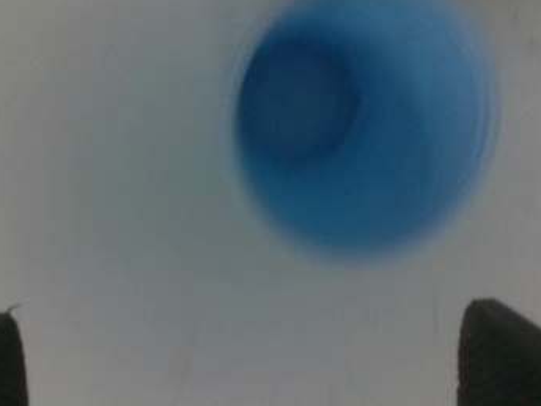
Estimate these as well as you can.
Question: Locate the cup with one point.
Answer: (360, 115)

